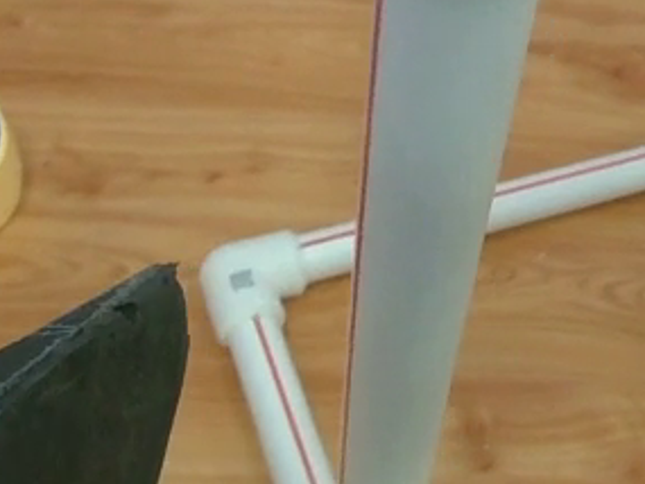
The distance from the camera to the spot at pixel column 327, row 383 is 48 centimetres.
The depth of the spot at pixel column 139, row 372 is 13 centimetres.
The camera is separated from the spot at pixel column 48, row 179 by 55 centimetres.
